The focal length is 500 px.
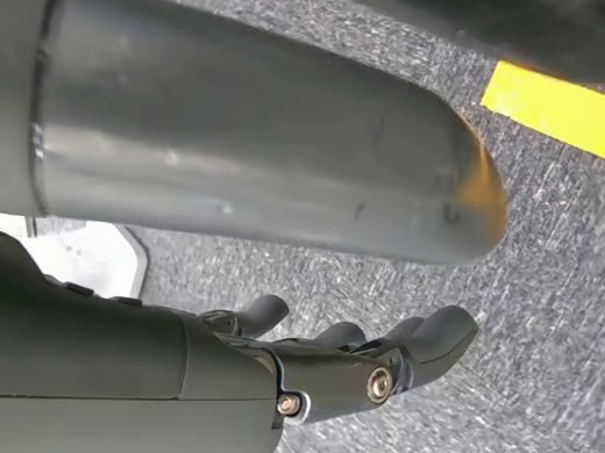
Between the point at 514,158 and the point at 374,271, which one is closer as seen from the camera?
the point at 514,158

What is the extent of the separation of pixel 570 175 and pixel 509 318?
0.200m

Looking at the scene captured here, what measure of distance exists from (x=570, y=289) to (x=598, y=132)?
0.190 m

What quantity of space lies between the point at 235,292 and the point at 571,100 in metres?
0.704

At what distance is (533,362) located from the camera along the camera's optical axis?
62.6 centimetres

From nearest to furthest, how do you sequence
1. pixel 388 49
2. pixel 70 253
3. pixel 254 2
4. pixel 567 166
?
1. pixel 567 166
2. pixel 388 49
3. pixel 254 2
4. pixel 70 253

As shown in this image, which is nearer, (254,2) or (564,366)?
(564,366)

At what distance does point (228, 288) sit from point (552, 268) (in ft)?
2.124

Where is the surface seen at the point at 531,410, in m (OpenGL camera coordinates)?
(0.301, -0.242, -0.630)

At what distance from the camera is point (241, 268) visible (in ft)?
3.342

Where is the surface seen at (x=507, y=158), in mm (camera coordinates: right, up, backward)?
(267, 88, -637)

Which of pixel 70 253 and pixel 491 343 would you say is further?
pixel 70 253

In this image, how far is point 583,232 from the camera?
57.7 centimetres

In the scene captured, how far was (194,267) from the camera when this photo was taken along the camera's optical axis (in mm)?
1128

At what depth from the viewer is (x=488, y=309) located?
66.6cm

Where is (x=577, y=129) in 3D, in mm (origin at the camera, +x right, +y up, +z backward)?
(328, 116, -578)

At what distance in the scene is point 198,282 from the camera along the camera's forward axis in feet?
3.681

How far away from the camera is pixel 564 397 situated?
0.600 metres

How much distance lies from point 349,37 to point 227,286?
1.787 feet

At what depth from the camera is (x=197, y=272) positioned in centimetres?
112.4

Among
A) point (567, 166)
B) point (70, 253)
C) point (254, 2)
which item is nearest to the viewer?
point (567, 166)

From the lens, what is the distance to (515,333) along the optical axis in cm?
64.0

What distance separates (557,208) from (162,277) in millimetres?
914
